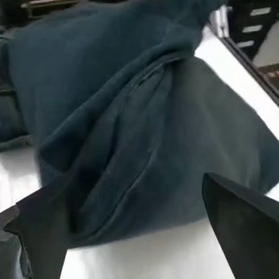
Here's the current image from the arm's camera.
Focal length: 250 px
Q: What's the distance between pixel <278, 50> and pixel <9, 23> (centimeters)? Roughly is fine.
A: 204 cm
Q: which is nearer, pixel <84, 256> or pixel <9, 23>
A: Pixel <84, 256>
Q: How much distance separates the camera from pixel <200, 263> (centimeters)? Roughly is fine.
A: 27 cm
